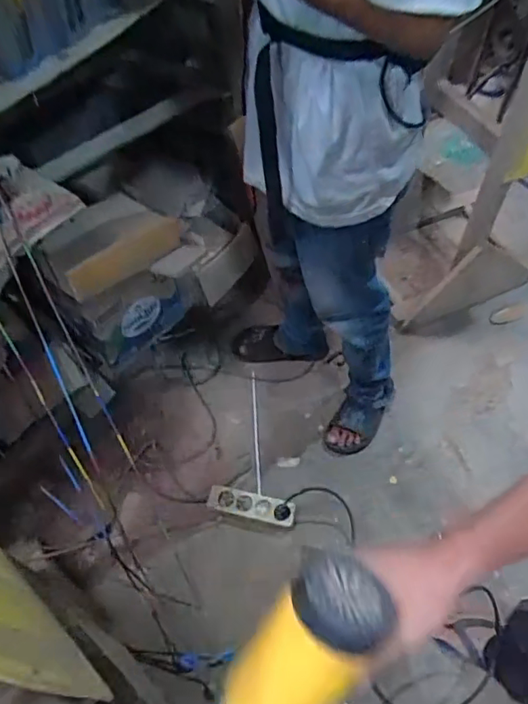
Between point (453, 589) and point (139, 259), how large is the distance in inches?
34.66

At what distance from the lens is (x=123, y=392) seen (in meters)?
1.50

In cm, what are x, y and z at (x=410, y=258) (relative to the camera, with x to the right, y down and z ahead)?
(49.8, -31.6, 183.6)

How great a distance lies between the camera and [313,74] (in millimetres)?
683

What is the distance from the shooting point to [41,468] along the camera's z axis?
1265mm

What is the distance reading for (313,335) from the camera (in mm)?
1475

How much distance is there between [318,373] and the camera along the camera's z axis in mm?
1545

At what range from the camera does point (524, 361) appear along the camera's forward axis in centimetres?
156.0

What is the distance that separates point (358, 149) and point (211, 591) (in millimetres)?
947

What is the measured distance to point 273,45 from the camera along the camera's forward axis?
669 mm

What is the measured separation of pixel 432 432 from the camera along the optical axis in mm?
1392

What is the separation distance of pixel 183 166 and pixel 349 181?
0.72m

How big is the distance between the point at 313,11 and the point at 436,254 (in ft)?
4.48

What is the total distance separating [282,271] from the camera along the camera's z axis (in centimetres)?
123.5

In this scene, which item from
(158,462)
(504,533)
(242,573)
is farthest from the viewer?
(158,462)

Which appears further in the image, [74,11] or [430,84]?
[430,84]

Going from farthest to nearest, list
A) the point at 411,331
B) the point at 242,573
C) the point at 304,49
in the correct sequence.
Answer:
the point at 411,331 > the point at 242,573 > the point at 304,49

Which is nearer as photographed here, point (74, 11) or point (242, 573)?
point (74, 11)

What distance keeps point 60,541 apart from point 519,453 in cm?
116.3

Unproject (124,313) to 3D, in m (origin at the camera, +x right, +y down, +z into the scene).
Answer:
(-0.345, -0.097, 1.340)

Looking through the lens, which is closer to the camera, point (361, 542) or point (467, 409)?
point (361, 542)

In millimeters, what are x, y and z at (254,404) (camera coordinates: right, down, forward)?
(-27, 146, 1506)

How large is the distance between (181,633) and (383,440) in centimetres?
64.1
